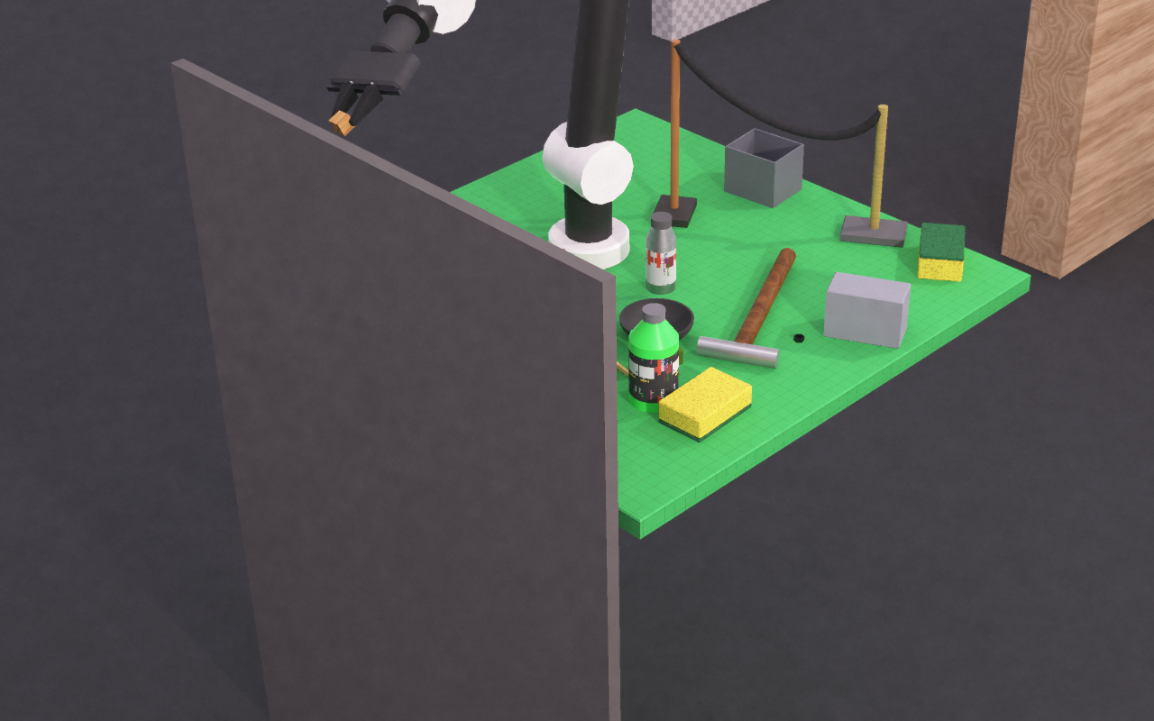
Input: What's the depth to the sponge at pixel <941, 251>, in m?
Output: around 2.70 meters
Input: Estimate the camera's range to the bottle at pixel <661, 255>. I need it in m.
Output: around 2.66 meters
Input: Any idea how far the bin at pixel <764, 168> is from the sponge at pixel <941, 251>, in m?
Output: around 0.33 meters
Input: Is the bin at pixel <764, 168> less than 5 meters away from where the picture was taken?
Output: yes
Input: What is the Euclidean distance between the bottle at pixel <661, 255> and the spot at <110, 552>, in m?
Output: around 1.45 meters
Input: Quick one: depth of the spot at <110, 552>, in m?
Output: around 3.56 meters
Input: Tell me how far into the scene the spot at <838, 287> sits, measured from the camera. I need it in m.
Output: around 2.56 meters
